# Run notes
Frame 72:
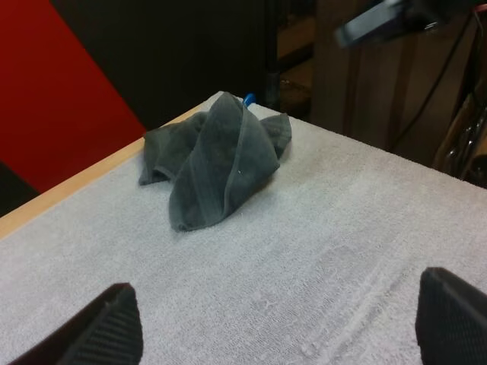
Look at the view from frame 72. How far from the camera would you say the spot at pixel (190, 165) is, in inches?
23.8 inches
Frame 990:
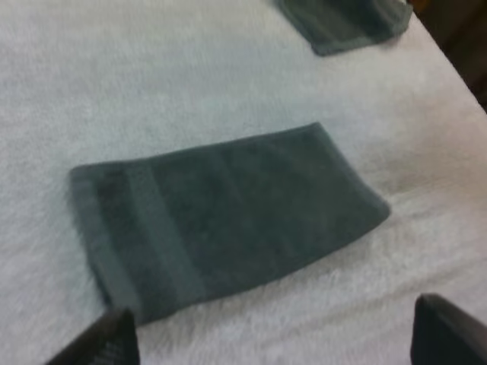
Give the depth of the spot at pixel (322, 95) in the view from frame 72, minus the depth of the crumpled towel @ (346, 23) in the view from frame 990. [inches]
20.8 inches
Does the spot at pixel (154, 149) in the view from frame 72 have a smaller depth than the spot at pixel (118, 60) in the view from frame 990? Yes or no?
no
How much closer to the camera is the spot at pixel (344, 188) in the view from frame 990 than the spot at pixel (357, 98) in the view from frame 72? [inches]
21.9 inches
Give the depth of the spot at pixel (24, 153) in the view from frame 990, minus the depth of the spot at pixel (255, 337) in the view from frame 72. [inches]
-3.9 inches
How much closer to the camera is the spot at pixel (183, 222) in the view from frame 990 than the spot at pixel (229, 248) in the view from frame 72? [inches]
5.3 inches
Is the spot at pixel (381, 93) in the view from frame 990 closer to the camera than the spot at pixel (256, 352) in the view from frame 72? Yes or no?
no
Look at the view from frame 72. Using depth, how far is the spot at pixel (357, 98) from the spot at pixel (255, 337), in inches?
28.4 inches
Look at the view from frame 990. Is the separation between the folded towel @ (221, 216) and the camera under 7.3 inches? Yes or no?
no
